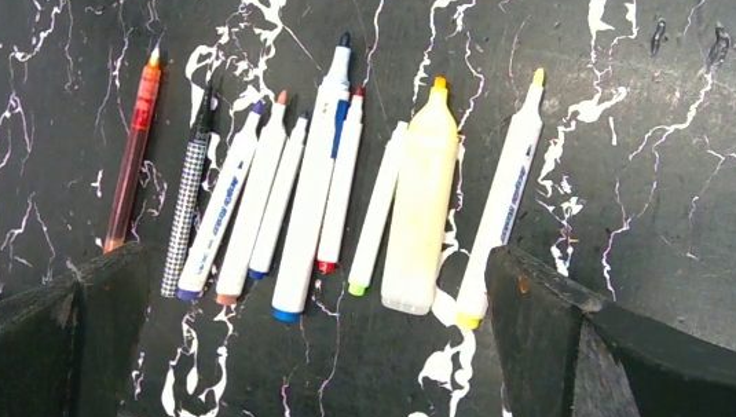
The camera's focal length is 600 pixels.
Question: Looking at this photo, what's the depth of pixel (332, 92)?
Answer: 272 mm

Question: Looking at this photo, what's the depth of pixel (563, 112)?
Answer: 247 mm

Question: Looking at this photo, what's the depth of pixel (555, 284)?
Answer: 113 mm

